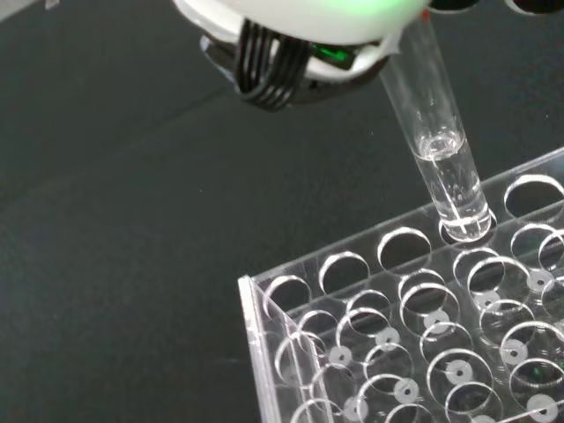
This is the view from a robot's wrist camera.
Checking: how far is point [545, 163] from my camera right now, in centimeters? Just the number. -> 20.1
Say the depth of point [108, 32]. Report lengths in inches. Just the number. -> 21.4
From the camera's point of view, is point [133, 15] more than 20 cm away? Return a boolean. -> True
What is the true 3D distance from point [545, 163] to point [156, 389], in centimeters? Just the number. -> 22.4
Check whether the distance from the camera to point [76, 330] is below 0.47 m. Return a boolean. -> True
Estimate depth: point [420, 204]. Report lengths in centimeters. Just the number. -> 29.4
